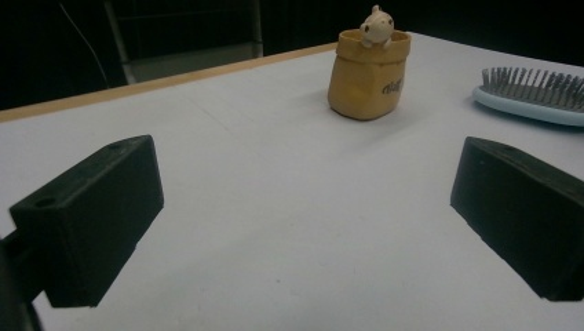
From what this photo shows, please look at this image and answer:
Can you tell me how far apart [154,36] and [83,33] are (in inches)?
12.44

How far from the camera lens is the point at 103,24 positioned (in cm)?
133.2

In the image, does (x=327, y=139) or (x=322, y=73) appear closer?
(x=327, y=139)

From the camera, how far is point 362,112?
1.008 ft

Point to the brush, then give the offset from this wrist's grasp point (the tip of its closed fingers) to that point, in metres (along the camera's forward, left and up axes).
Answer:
(535, 97), offset (0.222, -0.265, 0.072)

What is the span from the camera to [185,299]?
15.4 centimetres

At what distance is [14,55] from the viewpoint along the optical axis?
1212 mm

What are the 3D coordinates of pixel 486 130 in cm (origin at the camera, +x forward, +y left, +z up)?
(30.2, -19.7, 3.6)

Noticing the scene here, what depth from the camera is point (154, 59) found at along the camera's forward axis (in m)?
1.558

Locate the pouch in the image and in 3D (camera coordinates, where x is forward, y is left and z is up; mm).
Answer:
(369, 73), at (288, -75, 89)

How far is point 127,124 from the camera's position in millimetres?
310

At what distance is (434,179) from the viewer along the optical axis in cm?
23.6

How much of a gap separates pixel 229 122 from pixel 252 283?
0.636 feet

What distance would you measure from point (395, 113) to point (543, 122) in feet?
0.505

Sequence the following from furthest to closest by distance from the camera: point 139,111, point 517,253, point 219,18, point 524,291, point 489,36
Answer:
point 219,18, point 489,36, point 139,111, point 524,291, point 517,253

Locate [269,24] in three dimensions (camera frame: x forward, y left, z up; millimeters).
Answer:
(2144, 168, 1020)

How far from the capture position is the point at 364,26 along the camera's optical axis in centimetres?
26.2

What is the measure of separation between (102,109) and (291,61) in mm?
282

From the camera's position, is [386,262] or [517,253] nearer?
[517,253]
